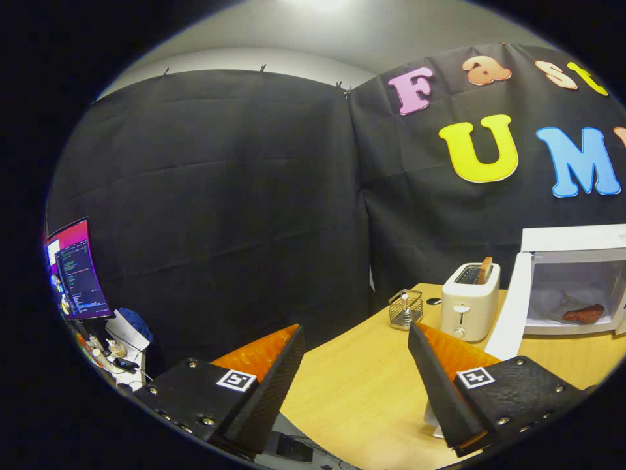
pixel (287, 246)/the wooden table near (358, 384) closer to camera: wooden table near (358, 384)
